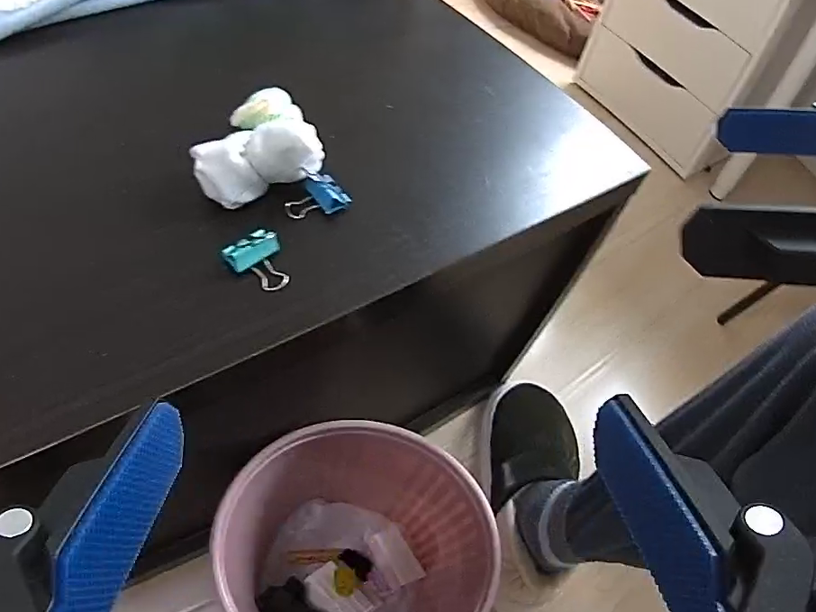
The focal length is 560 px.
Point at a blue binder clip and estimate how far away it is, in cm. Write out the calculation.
Pixel: (254, 251)
Endpoints: (244, 237), (274, 291)
Apparent span = √((274 − 244)² + (291 − 237)²) = 62 px
Physical span ≈ 3.2 cm
Depth = focal length × physical span / apparent span = 560 × 3.2 / 62 = 28.9 cm
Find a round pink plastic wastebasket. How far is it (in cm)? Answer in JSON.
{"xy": [389, 471], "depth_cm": 46.0}
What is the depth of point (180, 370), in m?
0.238
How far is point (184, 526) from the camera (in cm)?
45.2
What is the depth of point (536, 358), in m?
0.727
